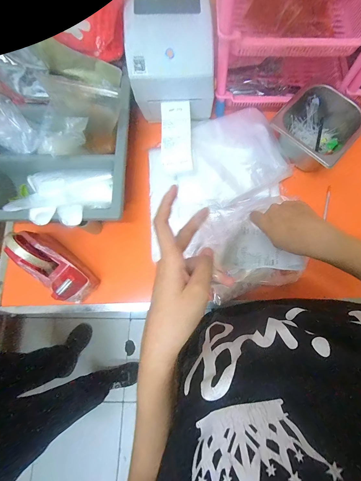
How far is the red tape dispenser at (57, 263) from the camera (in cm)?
46.8
